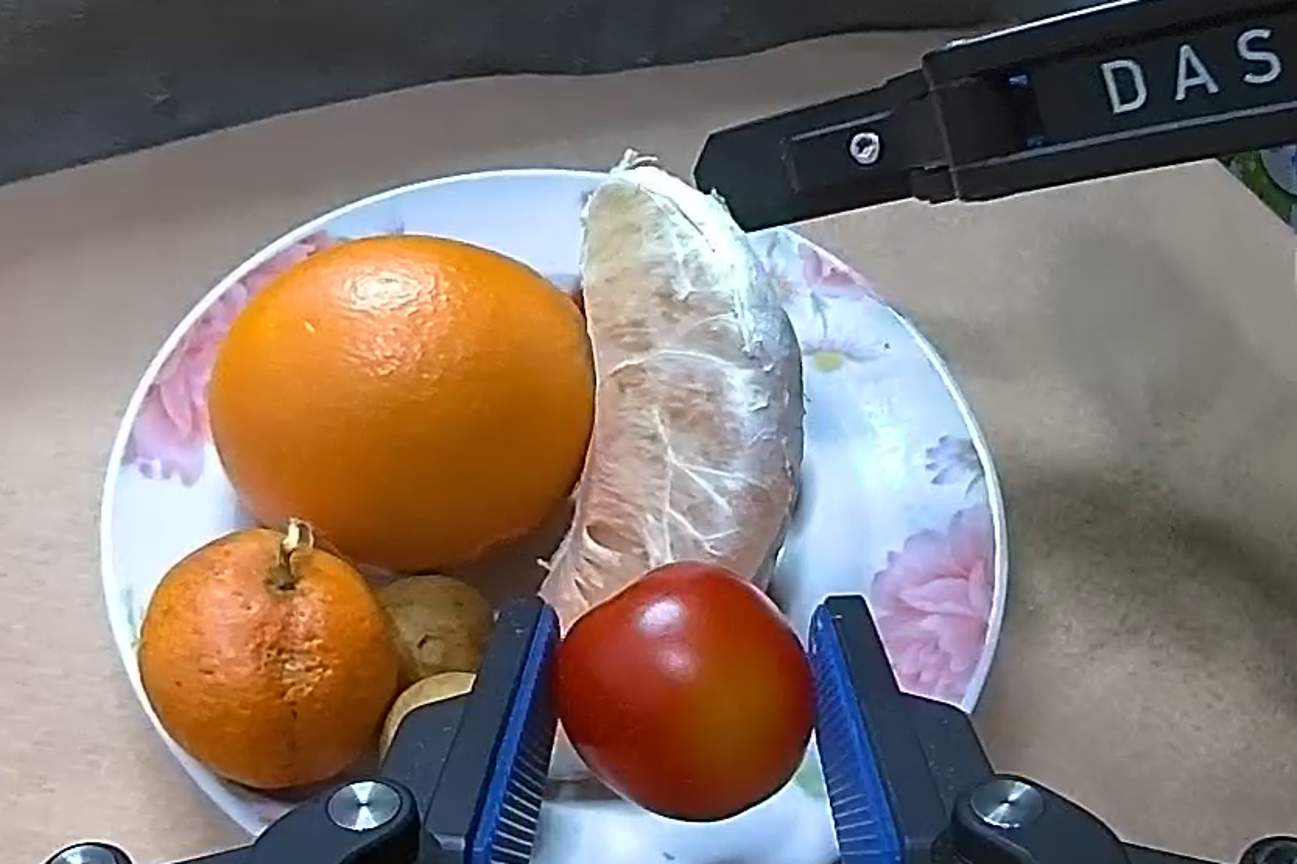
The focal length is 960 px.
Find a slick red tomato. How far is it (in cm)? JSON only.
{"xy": [682, 681], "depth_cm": 10.5}
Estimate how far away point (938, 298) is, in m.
0.276
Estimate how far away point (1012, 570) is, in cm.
21.1
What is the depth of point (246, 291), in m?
0.201
